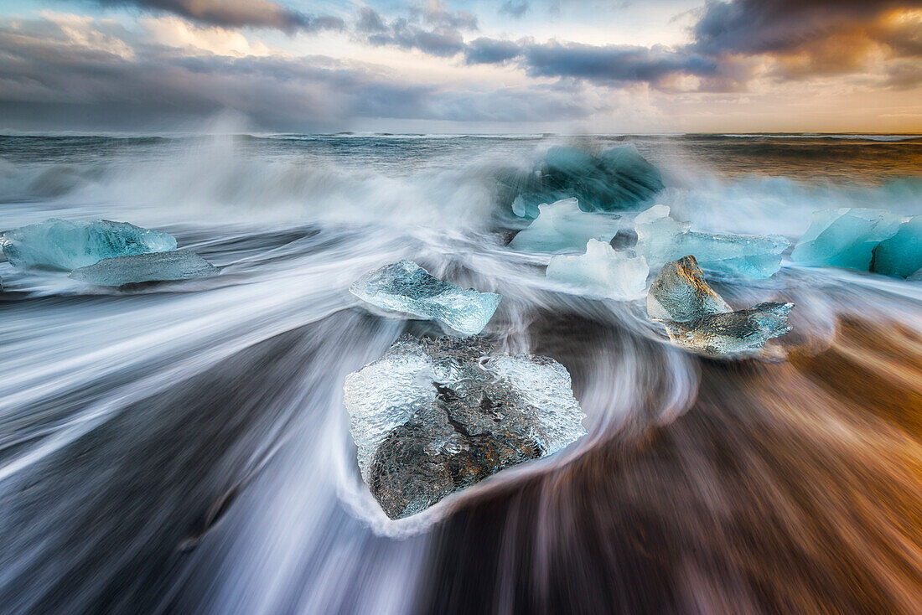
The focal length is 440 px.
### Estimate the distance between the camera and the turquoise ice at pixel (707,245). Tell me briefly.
Close to 11 feet.

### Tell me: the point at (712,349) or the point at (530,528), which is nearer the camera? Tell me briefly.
The point at (530,528) is in front.

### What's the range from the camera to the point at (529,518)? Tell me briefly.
5 feet.

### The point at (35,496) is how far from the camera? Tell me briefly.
It's 5 feet away.

